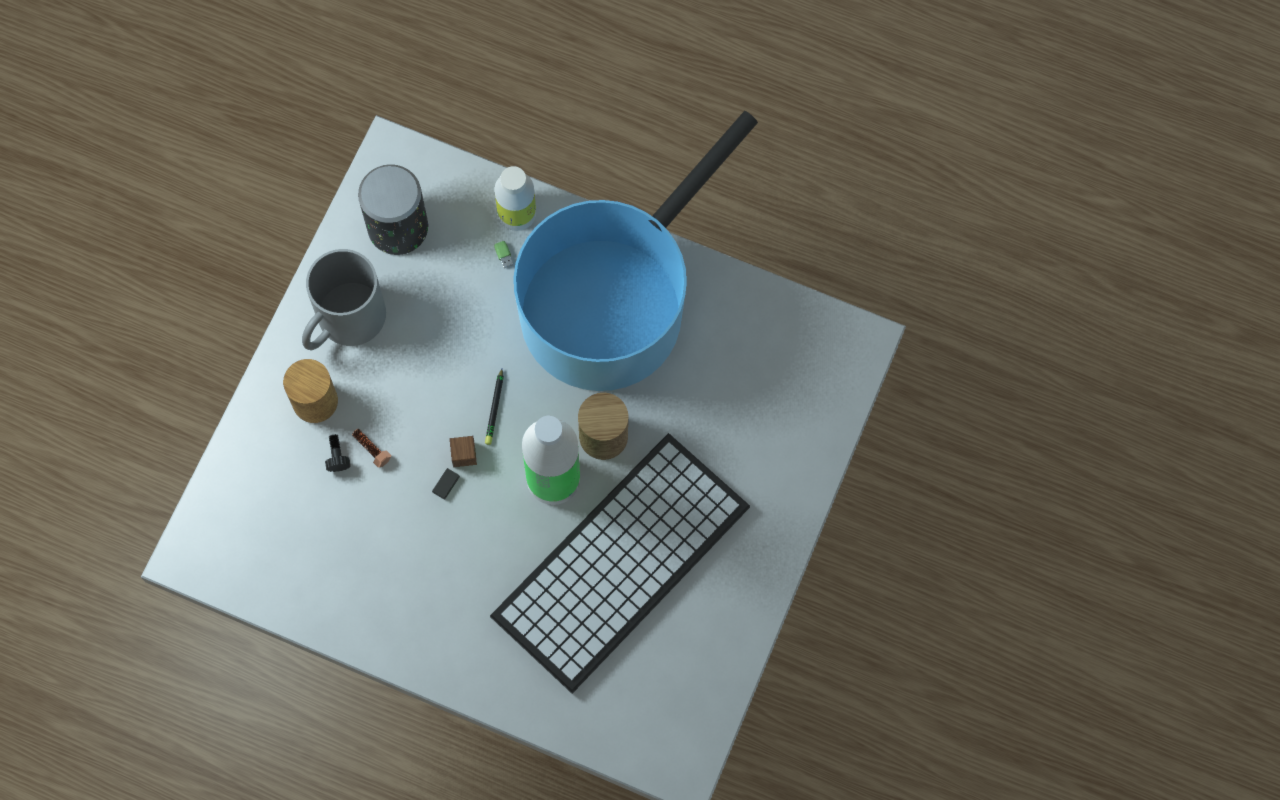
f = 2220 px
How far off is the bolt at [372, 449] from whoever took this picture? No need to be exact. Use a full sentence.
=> The bolt at [372, 449] sits 9 ft from the camera.
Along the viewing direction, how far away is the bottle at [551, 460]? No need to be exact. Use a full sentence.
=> The z-distance from the camera to the bottle at [551, 460] is 8 ft.
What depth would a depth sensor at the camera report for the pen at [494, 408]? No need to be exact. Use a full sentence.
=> The estimated depth of the pen at [494, 408] from the camera is 9 ft.
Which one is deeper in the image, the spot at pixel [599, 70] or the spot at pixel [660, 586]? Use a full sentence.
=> Of the spot at pixel [660, 586] and the spot at pixel [599, 70], the more remote from the camera is the spot at pixel [599, 70].
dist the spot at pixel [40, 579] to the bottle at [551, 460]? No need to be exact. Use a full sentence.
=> distance from the spot at pixel [40, 579] to the bottle at [551, 460] is roughly 4 ft
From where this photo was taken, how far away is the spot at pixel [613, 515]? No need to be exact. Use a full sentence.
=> The spot at pixel [613, 515] is at a depth of 8 ft.
